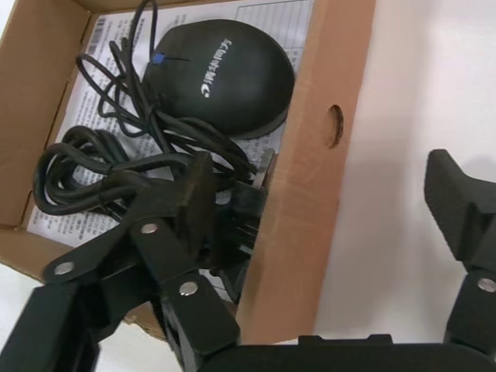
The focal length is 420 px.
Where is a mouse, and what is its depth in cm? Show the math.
Pixel: (219, 79)
Edges: (205, 121), (241, 22)
Span in the image = sqrt((241 - 205)^2 + (121 - 22)^2) = 105 px
True span ≈ 5.2 cm
Depth = focal length * true span / span in the image = 420 * 5.2 / 105 = 20.8 cm
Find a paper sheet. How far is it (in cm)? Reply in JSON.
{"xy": [276, 14], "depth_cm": 23.4}
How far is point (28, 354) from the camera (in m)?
0.074
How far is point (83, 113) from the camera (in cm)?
29.4
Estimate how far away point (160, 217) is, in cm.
11.3
